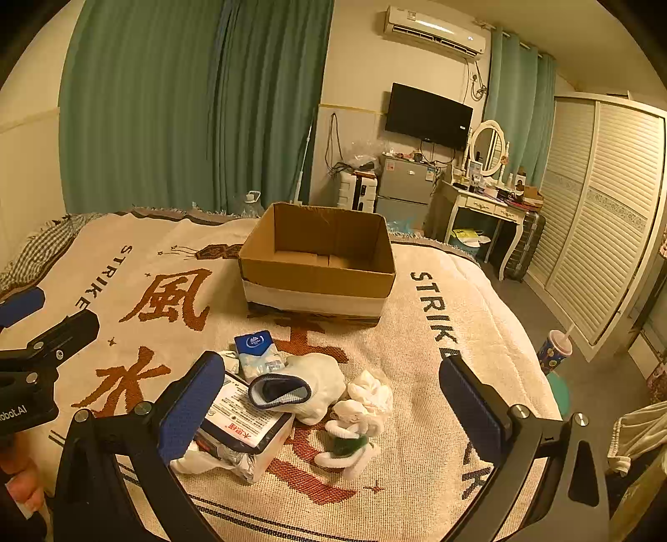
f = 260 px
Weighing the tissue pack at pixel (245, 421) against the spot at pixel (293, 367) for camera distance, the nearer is the tissue pack at pixel (245, 421).
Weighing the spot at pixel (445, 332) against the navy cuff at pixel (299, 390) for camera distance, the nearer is the navy cuff at pixel (299, 390).
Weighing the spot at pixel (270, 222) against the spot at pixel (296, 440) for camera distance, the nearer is the spot at pixel (296, 440).
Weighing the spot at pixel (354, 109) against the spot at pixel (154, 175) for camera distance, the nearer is the spot at pixel (154, 175).
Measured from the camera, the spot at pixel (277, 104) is 1739 mm away.
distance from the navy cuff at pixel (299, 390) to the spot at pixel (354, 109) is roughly 2149 mm
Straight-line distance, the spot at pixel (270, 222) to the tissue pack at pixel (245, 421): 358 mm.
